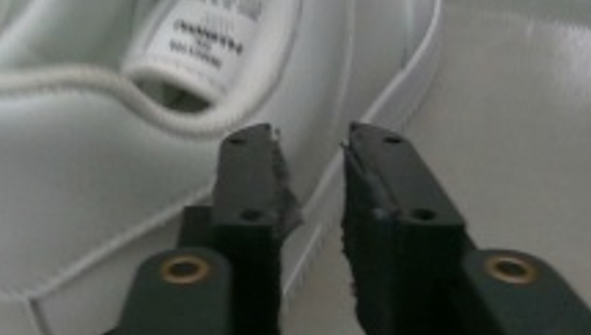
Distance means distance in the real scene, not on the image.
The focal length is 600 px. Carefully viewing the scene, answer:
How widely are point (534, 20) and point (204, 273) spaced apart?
10.30 inches

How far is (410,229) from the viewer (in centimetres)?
7.1

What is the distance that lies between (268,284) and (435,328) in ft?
0.068

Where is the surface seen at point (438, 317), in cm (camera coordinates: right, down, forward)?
(1.7, 1.8, 7.3)

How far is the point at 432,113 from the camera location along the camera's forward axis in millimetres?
247

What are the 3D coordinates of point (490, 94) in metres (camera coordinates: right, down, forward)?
(0.081, -0.030, 0.252)

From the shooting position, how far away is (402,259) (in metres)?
0.072

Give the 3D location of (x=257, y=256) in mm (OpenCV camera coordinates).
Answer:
(-5, 11, 74)

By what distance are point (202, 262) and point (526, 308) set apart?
34mm

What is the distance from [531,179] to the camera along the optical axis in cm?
21.9

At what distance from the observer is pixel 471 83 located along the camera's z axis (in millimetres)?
257

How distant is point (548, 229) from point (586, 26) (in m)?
0.122

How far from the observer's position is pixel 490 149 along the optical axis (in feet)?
0.757

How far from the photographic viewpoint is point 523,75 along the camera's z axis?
258 mm

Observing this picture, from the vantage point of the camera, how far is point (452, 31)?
28.2cm

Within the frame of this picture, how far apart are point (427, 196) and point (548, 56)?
21.4cm

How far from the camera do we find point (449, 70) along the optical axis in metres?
0.265
